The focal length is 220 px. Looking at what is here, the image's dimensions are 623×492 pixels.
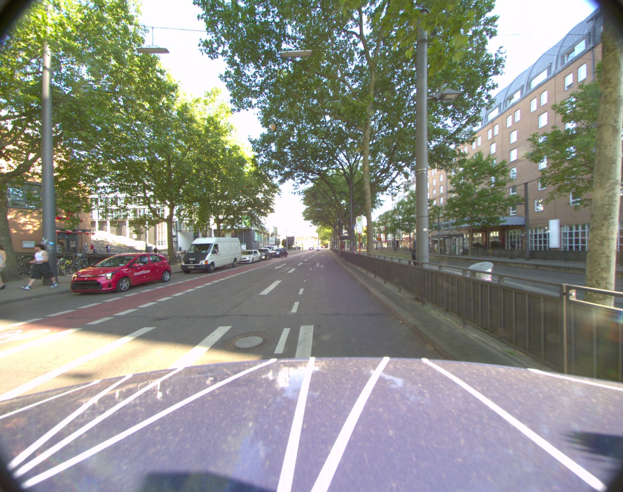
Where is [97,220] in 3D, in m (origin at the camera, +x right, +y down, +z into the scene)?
(-49.33, -6.41, 50.11)

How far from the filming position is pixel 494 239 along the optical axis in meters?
37.5

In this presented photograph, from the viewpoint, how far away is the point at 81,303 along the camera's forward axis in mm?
7389

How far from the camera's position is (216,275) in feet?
46.1

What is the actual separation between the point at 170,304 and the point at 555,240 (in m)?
40.2

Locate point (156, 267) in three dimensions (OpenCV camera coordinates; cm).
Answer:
(-727, 87, 1021)

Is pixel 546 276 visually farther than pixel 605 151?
Yes

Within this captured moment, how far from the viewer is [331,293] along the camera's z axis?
7.70 metres

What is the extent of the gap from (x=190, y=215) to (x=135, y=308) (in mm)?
29288

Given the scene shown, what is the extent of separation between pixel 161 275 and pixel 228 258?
6.91 meters

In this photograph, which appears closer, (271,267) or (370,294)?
(370,294)

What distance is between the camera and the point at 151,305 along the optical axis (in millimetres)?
6808

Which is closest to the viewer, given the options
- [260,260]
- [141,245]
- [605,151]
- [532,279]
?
[605,151]

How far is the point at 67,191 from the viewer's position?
44.8 ft

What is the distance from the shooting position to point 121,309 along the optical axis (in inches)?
256

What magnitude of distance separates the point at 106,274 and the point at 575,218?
41.7m

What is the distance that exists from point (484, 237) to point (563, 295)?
39225 millimetres

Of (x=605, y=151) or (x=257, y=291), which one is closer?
(x=605, y=151)

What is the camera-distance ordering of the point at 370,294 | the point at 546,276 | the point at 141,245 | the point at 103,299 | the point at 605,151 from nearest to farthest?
the point at 605,151 < the point at 370,294 < the point at 103,299 < the point at 546,276 < the point at 141,245

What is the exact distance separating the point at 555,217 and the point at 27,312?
44.3m

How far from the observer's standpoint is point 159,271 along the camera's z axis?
34.0ft

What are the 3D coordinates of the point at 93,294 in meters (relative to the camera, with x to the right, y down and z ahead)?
(-7.71, 1.62, 7.69)

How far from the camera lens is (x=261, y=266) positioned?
20.4 meters
